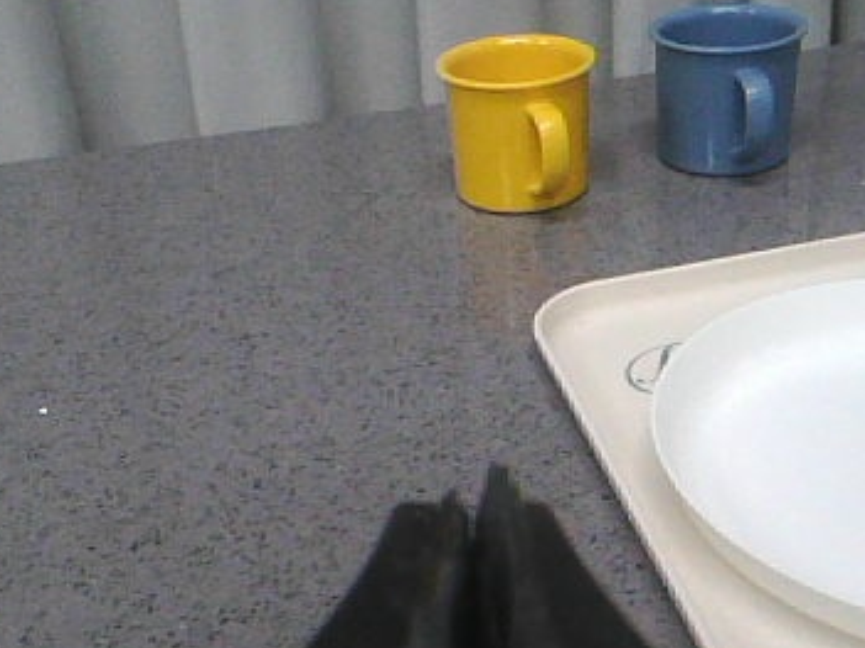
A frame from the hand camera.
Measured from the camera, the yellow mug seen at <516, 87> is 22.0 in away.
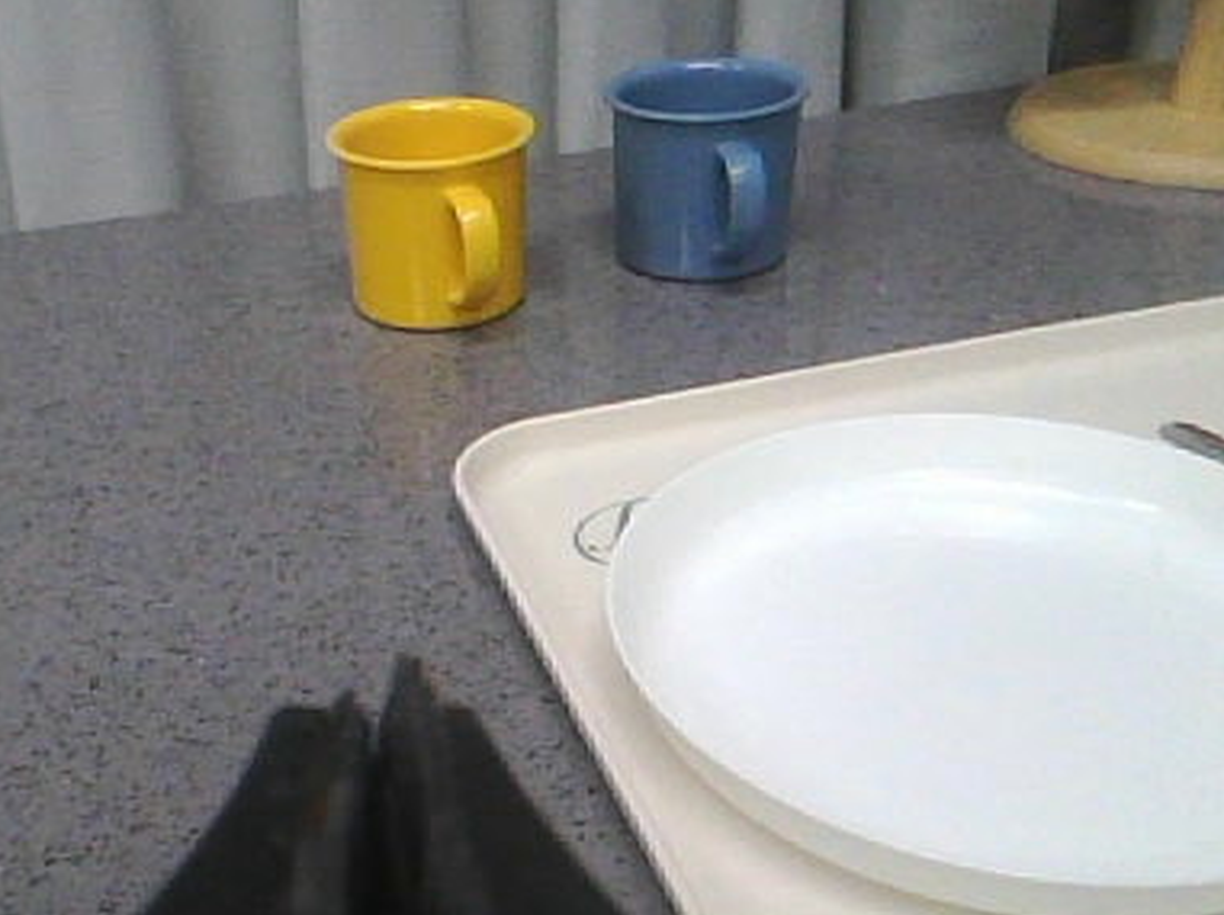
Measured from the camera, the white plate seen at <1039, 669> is 15.3 in away.
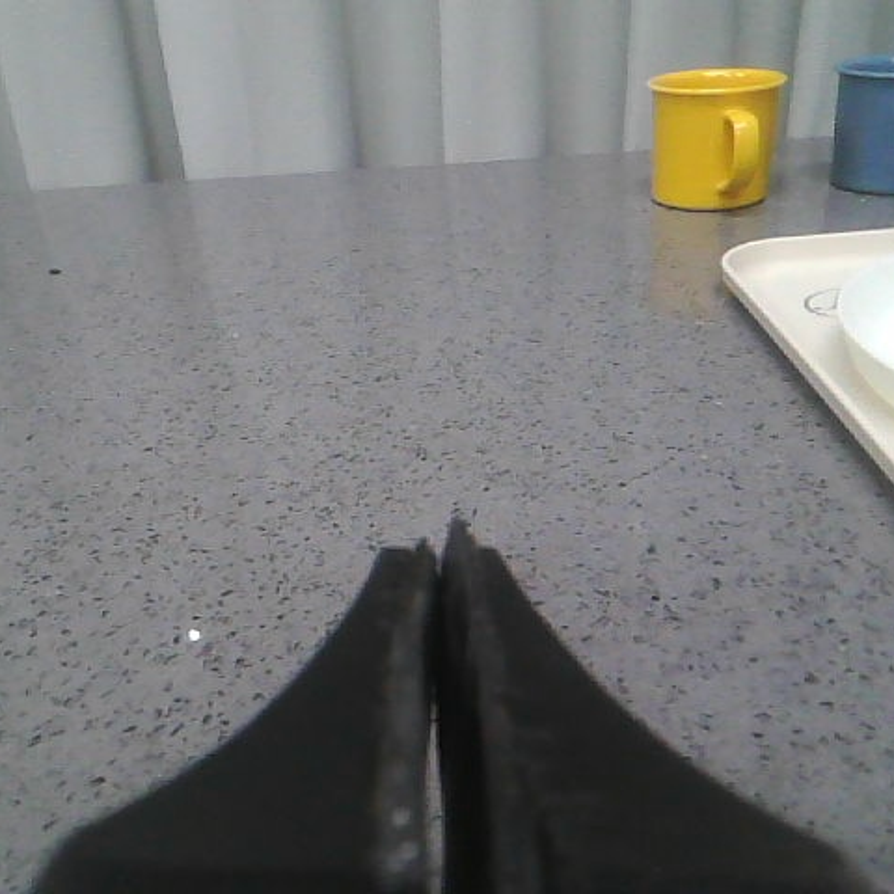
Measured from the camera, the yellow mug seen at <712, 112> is 20.1 in away.
